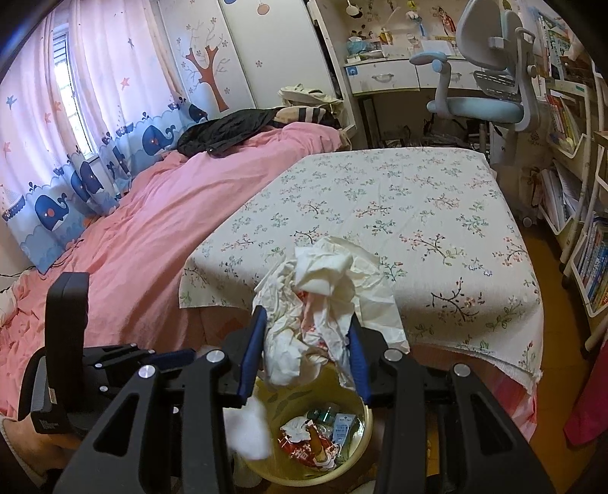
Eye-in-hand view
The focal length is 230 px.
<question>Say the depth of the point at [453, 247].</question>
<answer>Somewhere near 22.6 centimetres.</answer>
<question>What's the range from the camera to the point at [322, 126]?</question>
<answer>Estimated at 85.8 centimetres.</answer>
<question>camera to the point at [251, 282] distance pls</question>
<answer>Depth: 30.1 centimetres.</answer>
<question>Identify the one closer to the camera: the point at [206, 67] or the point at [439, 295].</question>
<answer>Should be the point at [439, 295].</answer>
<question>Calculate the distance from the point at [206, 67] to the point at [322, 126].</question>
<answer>About 128.2 centimetres.</answer>
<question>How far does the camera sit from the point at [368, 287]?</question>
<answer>Around 12.3 centimetres.</answer>
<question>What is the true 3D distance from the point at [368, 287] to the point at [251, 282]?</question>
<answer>About 20.8 centimetres, straight-line.</answer>
